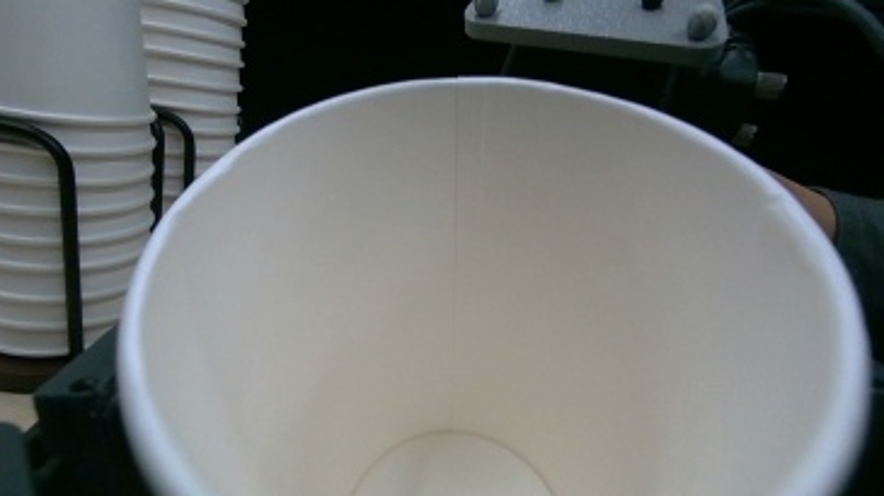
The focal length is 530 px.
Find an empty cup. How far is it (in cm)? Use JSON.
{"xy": [497, 337], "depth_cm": 14.6}
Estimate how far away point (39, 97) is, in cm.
22.4
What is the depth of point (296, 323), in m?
0.11
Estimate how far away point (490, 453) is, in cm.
16.4
